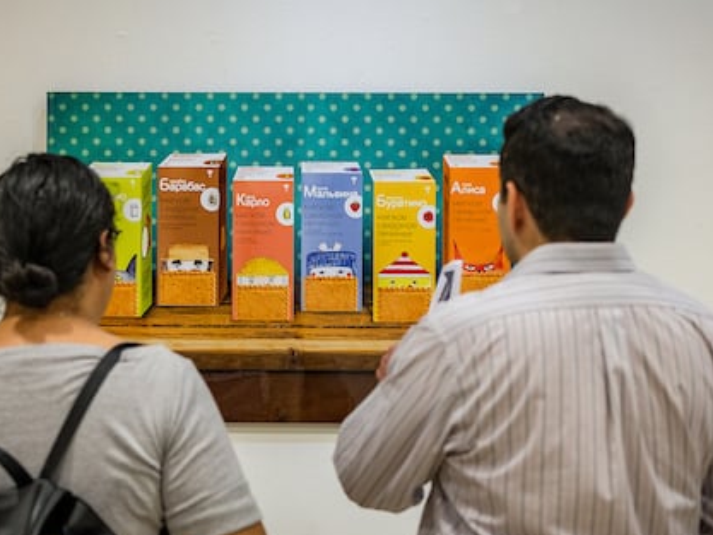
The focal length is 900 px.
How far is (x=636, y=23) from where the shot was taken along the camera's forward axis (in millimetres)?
2473

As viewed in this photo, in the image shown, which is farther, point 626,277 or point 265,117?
point 265,117

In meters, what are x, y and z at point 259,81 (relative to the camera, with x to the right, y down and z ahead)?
(-0.26, -0.50, 2.42)

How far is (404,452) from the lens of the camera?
4.53ft

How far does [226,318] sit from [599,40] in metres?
1.25

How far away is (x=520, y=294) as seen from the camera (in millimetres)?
1332

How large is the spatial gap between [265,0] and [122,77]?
0.44 m

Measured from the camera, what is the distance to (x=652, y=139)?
2486mm

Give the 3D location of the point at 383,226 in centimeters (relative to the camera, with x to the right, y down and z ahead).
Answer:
(7, -10, 223)

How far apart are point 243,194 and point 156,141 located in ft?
1.19

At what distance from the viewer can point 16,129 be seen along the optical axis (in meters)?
2.43

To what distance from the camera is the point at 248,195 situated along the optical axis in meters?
2.20

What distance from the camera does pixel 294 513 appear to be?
7.92 feet

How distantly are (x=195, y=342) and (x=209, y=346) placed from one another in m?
0.04

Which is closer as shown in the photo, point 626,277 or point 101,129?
point 626,277

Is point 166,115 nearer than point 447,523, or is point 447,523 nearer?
point 447,523

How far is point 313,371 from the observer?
227 cm

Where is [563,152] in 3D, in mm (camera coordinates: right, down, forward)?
(304, -169, 1342)

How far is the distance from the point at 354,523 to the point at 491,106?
1181 millimetres

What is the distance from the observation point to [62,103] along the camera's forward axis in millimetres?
2389

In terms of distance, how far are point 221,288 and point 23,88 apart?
78 centimetres
